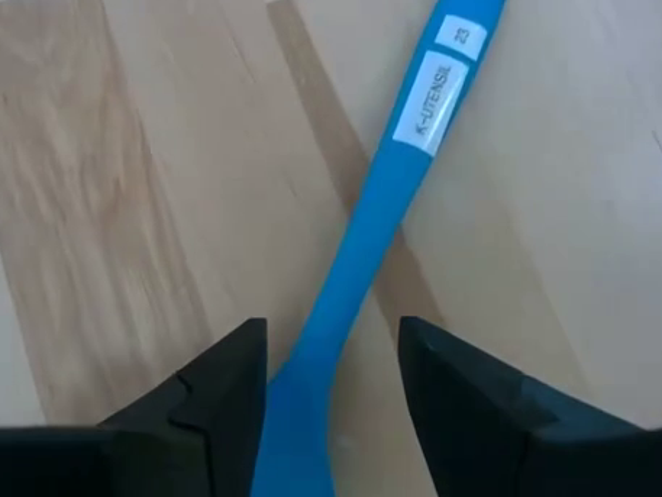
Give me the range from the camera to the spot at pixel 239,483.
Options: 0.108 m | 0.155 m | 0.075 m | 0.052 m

0.075 m

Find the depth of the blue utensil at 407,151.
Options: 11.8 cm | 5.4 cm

11.8 cm

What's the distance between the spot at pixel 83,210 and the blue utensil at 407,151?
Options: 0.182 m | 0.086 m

0.086 m

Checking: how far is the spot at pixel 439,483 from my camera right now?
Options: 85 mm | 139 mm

85 mm

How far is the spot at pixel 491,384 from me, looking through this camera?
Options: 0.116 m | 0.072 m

0.072 m

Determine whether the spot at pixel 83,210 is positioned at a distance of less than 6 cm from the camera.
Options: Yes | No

No

